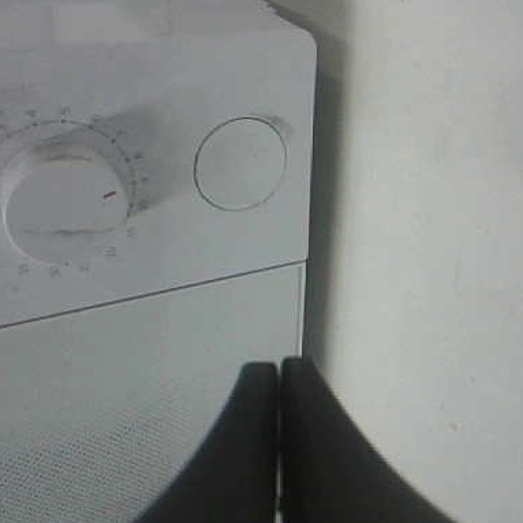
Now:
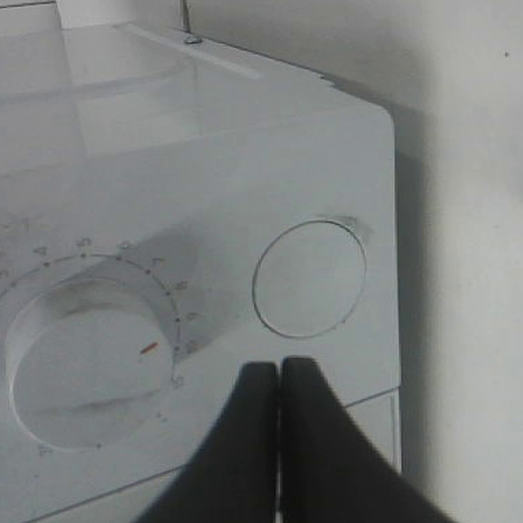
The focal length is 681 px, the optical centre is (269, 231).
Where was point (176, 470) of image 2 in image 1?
[124, 301]
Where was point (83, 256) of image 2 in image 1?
[64, 121]
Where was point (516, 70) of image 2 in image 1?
[406, 11]
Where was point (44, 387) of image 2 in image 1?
[28, 214]
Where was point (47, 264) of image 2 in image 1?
[35, 124]
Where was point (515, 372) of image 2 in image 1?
[388, 247]
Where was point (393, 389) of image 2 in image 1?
[302, 261]
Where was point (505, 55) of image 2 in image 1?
out of view
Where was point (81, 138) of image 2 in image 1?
[67, 30]
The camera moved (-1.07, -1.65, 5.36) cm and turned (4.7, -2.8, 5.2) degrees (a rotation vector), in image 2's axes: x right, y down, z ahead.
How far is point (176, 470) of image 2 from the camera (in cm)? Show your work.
Same point in image 1: (124, 301)
Lens distortion: small
Corrected for the turn = (124, 301) rotated by (-4.7, 2.8, -5.2) degrees = (166, 369)
Parallax in y = 369 − 470 = -101 px
Pixels from centre = 369 − 231 = 138 px
Depth = (focal length × move down − pixels from centre × move ahead) ÷ parallax = (681 × (-1.65) − 138 × 5.36) ÷ (-101) = (-1123.65 − 739.68) ÷ (-101) = -1863.33 ÷ (-101) = 18.4 cm
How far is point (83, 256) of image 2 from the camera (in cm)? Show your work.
Same point in image 1: (64, 121)
Lens distortion: small
Corrected for the turn = (64, 121) rotated by (-4.7, 2.8, -5.2) degrees = (95, 196)
Parallax in y = 196 − 256 = -60 px
Pixels from centre = 196 − 231 = -35 px
Depth = (focal length × move down − pixels from centre × move ahead) ÷ parallax = (681 × (-1.65) − (-35) × 5.36) ÷ (-60) = (-1123.65 − (-187.6)) ÷ (-60) = -936.05 ÷ (-60) = 15.6 cm
